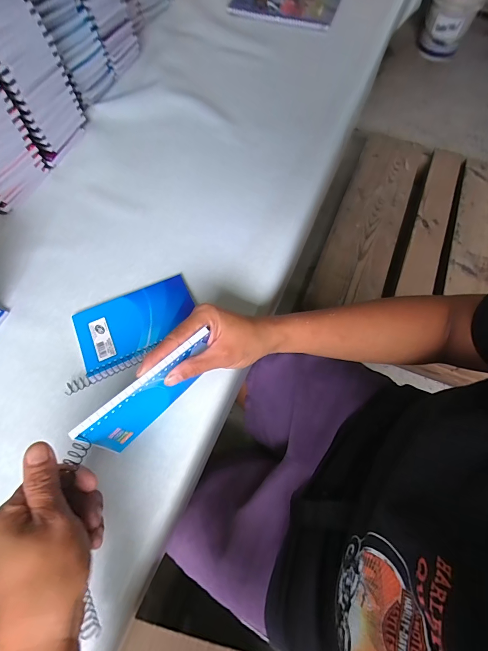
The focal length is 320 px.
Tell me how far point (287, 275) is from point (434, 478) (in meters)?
0.261

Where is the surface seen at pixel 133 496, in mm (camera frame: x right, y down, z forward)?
(-100, 154, 295)

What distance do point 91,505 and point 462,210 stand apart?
1520 mm

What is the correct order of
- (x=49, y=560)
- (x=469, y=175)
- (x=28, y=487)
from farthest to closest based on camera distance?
(x=469, y=175) > (x=28, y=487) > (x=49, y=560)

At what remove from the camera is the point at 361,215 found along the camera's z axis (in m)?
1.251

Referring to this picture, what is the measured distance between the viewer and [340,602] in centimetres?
23.3

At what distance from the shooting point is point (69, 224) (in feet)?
1.404

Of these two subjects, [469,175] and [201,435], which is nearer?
[201,435]

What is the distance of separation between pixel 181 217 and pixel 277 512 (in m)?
0.390

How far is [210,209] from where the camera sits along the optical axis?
0.440 m

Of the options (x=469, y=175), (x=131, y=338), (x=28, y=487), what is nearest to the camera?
(x=28, y=487)

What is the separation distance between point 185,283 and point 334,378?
0.789 feet

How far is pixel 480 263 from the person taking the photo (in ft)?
3.736

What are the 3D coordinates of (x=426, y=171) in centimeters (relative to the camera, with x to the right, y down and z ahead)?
(79.6, -67.2, 135.1)

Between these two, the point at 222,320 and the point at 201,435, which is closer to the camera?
the point at 222,320

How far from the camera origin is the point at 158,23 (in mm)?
638

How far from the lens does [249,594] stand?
1.197ft

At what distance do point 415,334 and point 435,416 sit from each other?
103mm

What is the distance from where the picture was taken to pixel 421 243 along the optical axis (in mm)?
1192

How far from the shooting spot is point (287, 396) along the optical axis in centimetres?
45.6

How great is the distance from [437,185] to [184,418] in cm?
153.5

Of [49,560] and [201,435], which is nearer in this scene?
[49,560]

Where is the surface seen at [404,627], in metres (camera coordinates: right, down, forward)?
(0.092, 0.173, 0.183)
